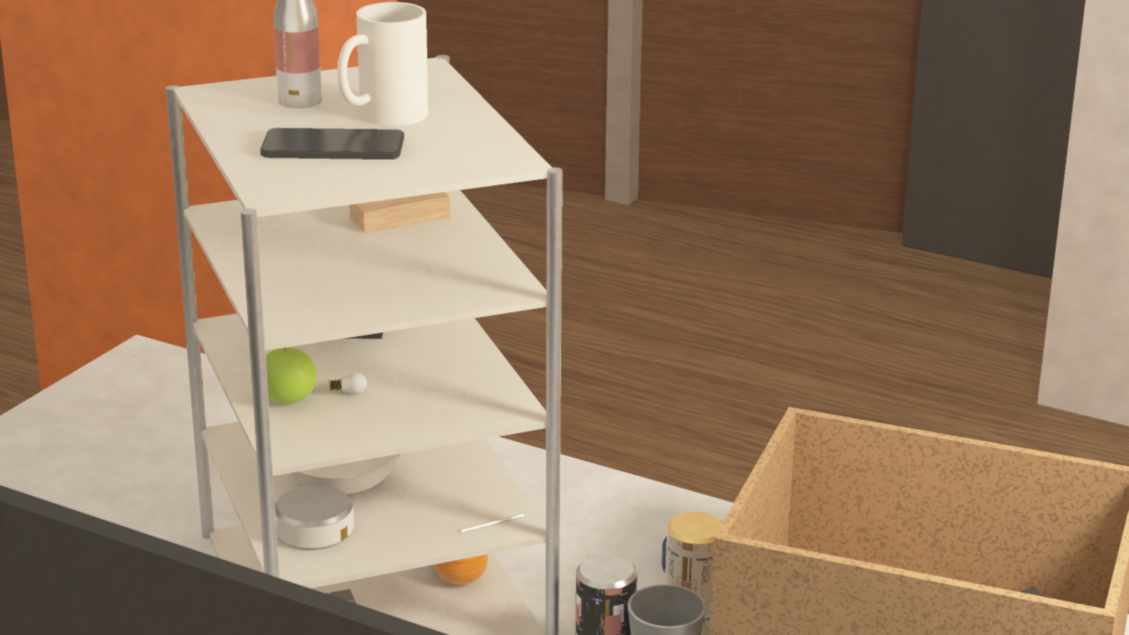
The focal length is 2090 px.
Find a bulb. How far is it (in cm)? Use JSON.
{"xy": [349, 384], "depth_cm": 223.7}
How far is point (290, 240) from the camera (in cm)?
226.8
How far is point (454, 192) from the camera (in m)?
2.392
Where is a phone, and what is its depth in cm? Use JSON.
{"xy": [332, 144], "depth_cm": 211.4}
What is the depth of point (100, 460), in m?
2.699
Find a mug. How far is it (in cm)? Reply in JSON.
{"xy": [388, 64], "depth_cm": 215.6}
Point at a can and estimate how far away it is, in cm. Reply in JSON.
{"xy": [314, 517], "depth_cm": 222.6}
